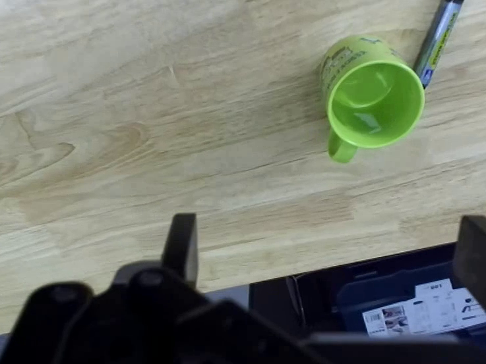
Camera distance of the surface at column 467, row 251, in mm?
About 155mm.
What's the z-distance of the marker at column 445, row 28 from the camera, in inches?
About 18.7in.
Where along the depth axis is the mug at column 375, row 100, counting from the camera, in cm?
About 52.2cm.
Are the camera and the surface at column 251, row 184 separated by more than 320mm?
Yes.
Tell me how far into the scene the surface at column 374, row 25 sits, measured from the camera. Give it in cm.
About 49.2cm.
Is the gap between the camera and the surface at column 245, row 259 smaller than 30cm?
No.
